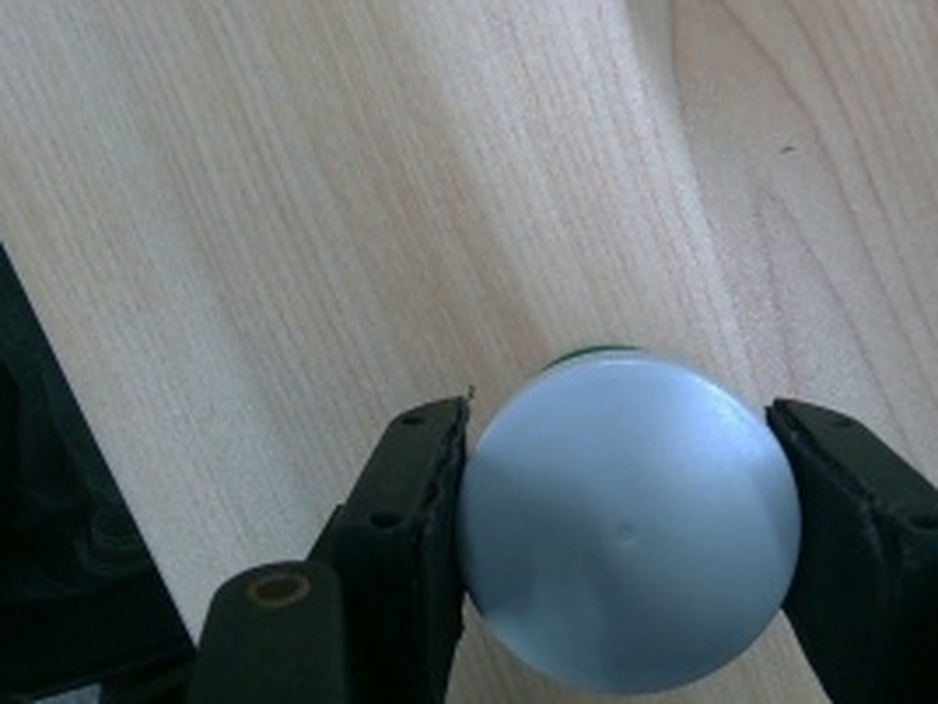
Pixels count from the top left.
Width-wise, the round white cap comes in at 3.7 centimetres.
By my estimate, the round white cap is 8.1 centimetres from the camera.
